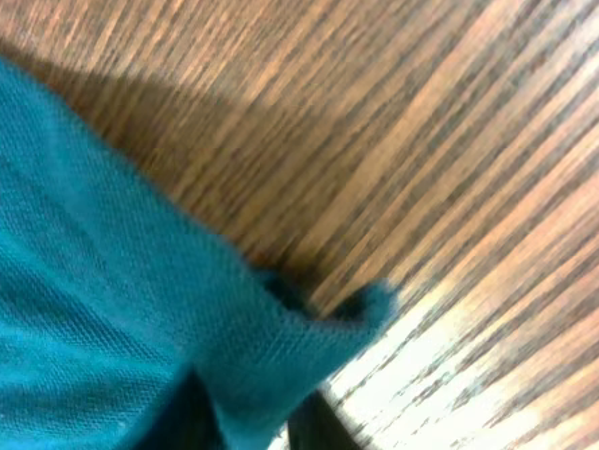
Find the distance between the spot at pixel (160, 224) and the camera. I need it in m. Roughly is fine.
roughly 0.08 meters
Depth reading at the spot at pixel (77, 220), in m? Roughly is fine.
roughly 0.08 meters
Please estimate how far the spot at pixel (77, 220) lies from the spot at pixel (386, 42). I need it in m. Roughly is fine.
roughly 0.06 meters
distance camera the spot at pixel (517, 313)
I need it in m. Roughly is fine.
roughly 0.09 meters
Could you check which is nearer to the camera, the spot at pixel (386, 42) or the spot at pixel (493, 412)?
the spot at pixel (386, 42)
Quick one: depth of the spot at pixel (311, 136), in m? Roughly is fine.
roughly 0.08 meters
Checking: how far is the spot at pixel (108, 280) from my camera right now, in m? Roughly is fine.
roughly 0.08 meters
